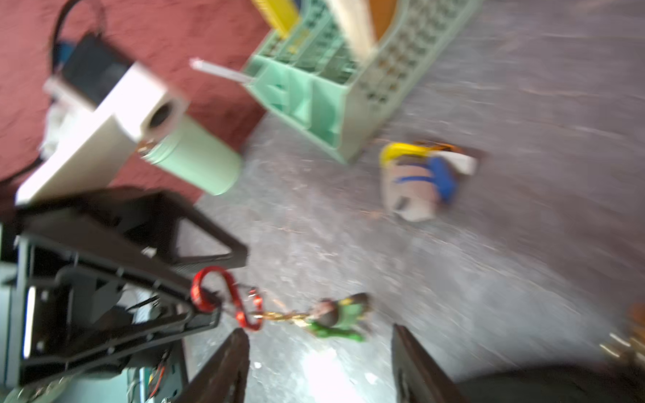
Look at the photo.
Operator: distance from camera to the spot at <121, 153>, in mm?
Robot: 145 mm
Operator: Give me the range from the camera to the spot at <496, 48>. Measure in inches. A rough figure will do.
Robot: 13 in
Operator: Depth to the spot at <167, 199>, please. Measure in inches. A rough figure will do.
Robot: 7 in
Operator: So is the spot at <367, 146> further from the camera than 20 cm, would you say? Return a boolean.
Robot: True
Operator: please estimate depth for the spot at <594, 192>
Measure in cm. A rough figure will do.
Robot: 22 cm
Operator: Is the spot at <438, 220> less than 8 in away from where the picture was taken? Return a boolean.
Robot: False
